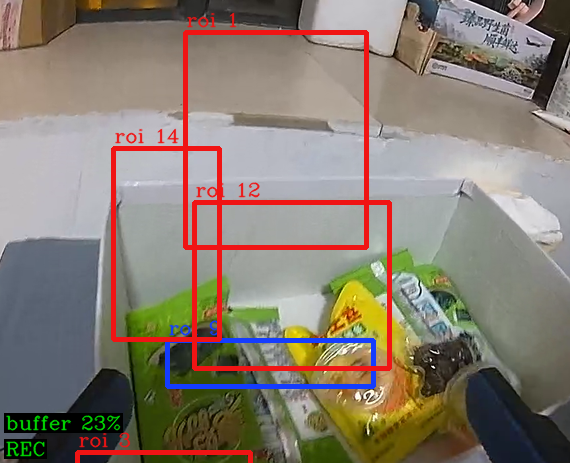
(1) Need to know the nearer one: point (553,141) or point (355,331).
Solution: point (355,331)
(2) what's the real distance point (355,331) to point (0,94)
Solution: 422 mm
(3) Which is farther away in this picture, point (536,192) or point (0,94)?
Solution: point (536,192)
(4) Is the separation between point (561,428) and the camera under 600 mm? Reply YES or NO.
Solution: YES
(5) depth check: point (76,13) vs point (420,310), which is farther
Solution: point (76,13)
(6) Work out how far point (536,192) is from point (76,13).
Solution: 898 mm
